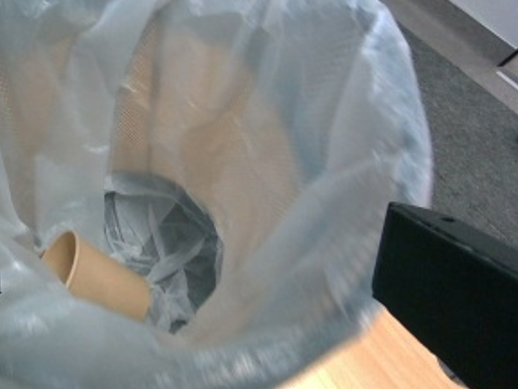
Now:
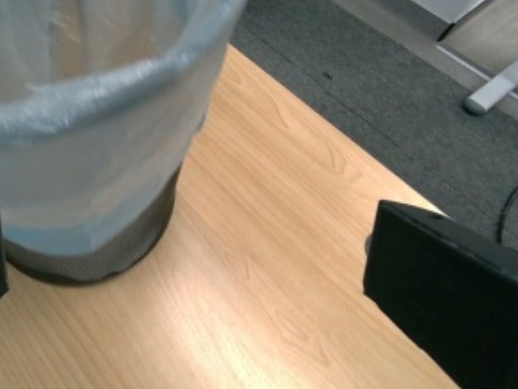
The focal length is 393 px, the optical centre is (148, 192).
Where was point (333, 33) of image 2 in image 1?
hidden
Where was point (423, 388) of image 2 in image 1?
out of view
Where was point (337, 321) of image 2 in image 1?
out of view
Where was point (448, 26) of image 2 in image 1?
[514, 51]
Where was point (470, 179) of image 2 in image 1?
out of view
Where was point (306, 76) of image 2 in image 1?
hidden
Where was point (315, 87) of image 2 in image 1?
hidden
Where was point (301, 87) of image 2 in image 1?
hidden
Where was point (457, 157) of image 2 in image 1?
[507, 197]
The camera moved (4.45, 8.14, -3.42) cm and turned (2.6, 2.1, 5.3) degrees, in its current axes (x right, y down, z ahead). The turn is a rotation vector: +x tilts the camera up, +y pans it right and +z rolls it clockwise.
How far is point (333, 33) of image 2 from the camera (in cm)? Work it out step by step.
Match in image 1: hidden, so can't triangulate
Depth ≈ 146.8 cm
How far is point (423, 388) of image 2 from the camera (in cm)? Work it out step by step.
Match in image 1: out of view, so can't triangulate
Depth ≈ 33.6 cm
